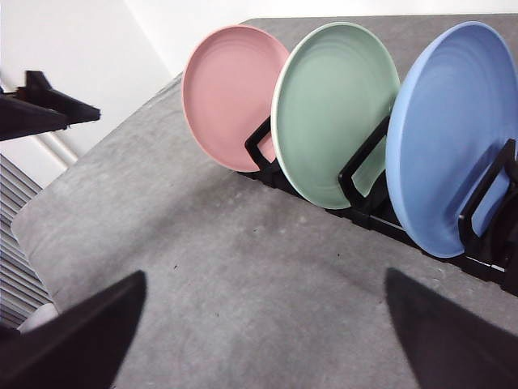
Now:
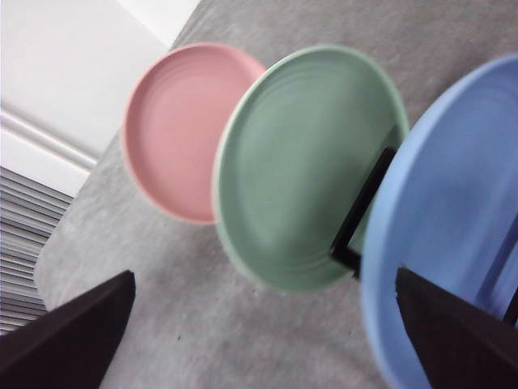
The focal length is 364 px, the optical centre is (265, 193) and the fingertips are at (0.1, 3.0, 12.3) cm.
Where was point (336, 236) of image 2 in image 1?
[345, 165]
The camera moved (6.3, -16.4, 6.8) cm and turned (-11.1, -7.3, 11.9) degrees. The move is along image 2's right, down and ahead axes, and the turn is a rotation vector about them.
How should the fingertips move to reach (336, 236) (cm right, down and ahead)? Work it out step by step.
Same point in image 1: (345, 165)
Lens distortion: small
Without the rotation = (345, 165) rotated by (11.1, 7.3, -11.9) degrees = (384, 68)
Disparity in y = 68 − 236 = -168 px
Pixels from centre = 68 − 193 = -125 px
Depth = (focal length × move down − pixels from centre × move ahead) ÷ disparity = (364 × (-16.4) − (-125) × 6.8) ÷ (-168) = (-5969.6 − (-850)) ÷ (-168) = -5119.6 ÷ (-168) = 30.5 cm
Right of the camera = (x − centre x) × depth ÷ focal length = (336 − 265) × 30.5 ÷ 364 = 5.9 cm
Down from the camera = (y − centre y) × depth ÷ focal length = (236 − 193) × 30.5 ÷ 364 = 3.6 cm
Offset = (right, down, depth) − fingertips = (5.9, 3.6, 30.5) − (0.1, 3.0, 12.3) = (5.8, 0.6, 18.2) cm
If I closed now, would that point be between the fingertips? no
